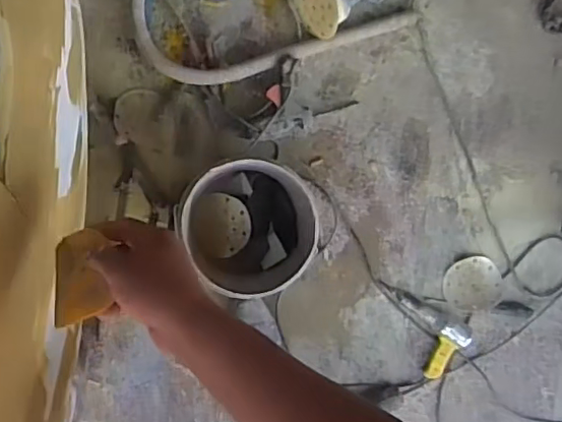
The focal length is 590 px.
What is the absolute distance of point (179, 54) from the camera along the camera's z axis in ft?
4.29

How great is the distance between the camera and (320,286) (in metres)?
1.36

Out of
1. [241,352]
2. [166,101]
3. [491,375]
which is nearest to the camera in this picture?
[241,352]

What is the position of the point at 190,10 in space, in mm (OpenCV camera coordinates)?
(-203, -446, 1318)

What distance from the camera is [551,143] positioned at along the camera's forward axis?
1.40 m

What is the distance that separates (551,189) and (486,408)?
54.1cm

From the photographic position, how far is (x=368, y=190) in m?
1.38

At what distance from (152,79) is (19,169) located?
78.8 cm

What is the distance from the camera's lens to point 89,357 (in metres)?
1.29

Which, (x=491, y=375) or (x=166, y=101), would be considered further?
(x=491, y=375)

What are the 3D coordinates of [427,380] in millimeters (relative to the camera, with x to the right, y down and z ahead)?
(342, 398, 1387)

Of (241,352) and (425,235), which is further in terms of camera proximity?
(425,235)

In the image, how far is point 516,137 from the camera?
4.546 feet

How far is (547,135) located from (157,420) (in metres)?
1.11

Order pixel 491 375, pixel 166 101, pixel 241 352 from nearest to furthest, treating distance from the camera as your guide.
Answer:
pixel 241 352 → pixel 166 101 → pixel 491 375

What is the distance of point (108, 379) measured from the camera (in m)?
1.31

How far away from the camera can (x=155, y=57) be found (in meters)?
1.27

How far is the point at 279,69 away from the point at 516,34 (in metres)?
0.58

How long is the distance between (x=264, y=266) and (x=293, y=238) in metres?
0.09

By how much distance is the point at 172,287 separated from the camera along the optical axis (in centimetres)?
50.0

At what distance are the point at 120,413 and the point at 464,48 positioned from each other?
1162mm

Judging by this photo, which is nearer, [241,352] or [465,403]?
[241,352]

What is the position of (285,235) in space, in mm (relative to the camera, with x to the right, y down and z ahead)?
(8, 51, 1227)
